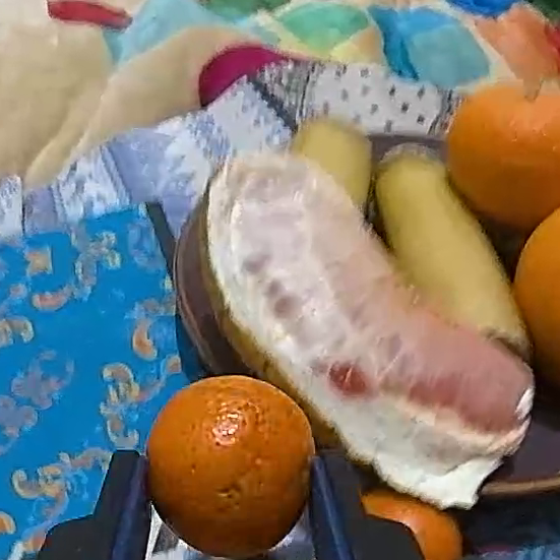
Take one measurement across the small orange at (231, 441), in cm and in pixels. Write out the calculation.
Real size ≈ 3.5 cm
Endpoints: (215, 556), (241, 376)
Apparent size = √((241 − 215)² + (556 − 376)²) = 182 px
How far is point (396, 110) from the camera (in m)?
0.399
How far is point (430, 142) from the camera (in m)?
0.279
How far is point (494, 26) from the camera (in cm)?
55.5
